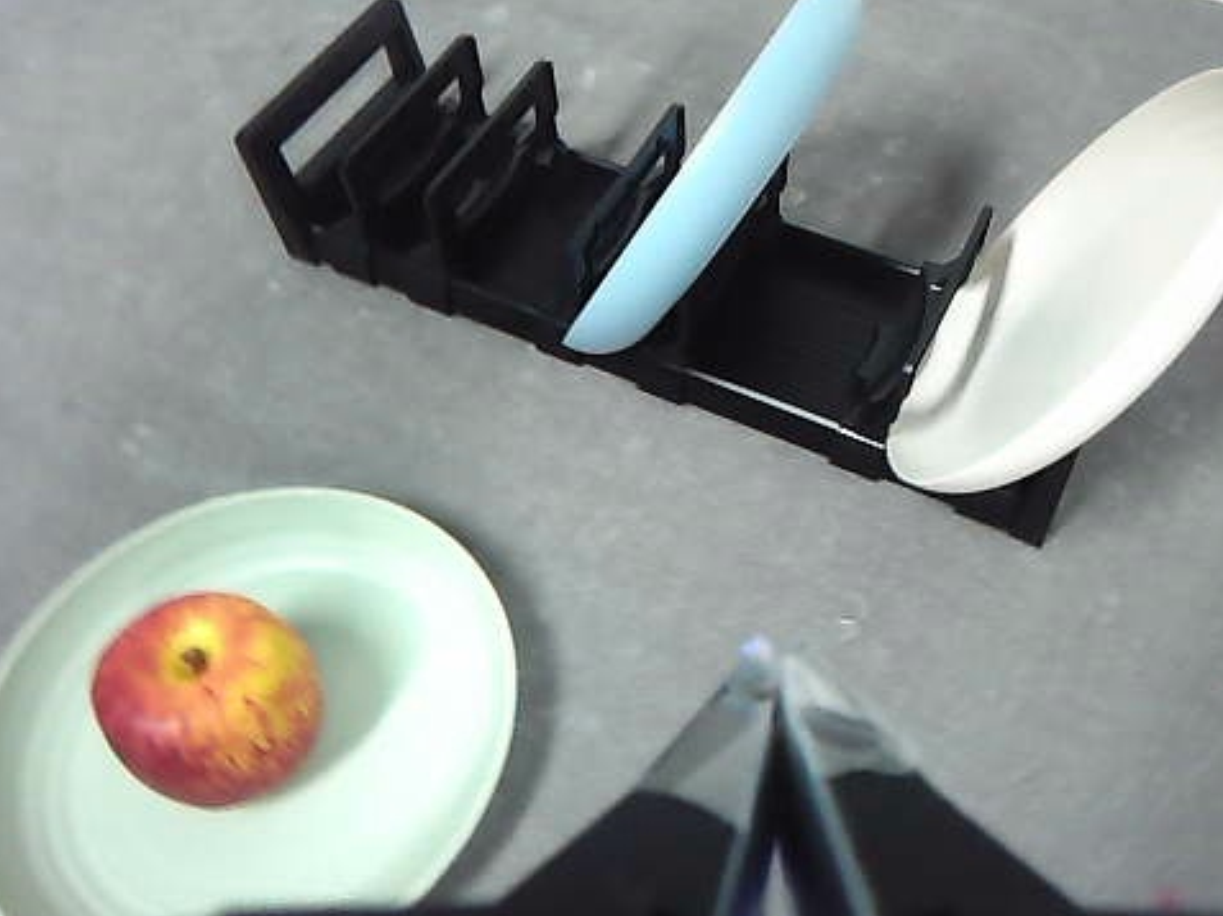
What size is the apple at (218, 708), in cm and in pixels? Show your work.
Physical size ~ 7.6 cm
Opposite edges: (143, 614), (280, 784)
Apparent size = sqrt((280 - 143)**2 + (784 - 614)**2) = 218 px
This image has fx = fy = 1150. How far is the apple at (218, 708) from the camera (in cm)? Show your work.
Depth = focal length * physical size / apparent size = 1150 * 7.6 / 218 = 40.1 cm
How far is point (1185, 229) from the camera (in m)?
0.41
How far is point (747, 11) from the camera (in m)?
0.70
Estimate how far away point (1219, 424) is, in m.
0.54
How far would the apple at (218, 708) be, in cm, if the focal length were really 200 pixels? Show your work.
Depth = focal length * physical size / apparent size = 200 * 7.6 / 218 = 7.0 cm
